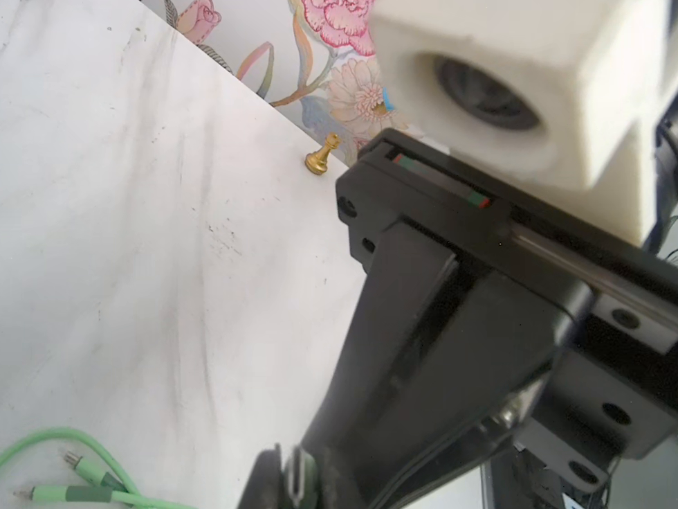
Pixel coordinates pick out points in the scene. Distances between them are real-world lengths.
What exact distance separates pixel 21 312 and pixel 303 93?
50.0 cm

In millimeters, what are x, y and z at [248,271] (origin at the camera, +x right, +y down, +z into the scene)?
(-74, 11, 371)

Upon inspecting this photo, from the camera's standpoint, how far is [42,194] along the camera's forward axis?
294 millimetres

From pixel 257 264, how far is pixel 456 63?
0.333m

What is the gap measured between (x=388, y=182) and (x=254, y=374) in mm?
217

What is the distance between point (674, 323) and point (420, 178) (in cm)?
6.4

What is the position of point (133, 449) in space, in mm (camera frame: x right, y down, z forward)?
(-105, 92, 239)

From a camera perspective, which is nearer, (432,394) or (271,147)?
(432,394)

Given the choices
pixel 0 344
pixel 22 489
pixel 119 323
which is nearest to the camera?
pixel 22 489

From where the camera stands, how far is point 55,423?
0.729 ft

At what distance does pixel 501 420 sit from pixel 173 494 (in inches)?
7.63

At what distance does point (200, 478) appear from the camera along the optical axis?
0.252m

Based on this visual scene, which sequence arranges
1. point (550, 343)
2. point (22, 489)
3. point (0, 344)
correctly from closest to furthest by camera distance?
1. point (550, 343)
2. point (22, 489)
3. point (0, 344)

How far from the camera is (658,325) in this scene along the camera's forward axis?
106mm

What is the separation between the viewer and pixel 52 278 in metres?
0.265

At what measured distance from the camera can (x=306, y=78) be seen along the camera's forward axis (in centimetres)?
64.8

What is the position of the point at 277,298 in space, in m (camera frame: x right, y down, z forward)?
(-0.051, 0.031, 0.374)

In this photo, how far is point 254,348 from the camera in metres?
0.328

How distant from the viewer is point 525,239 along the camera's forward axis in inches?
4.70

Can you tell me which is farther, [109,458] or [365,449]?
[109,458]

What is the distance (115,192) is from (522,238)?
1.001 feet

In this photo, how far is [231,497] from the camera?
25.7 centimetres

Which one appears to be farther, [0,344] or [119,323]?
[119,323]
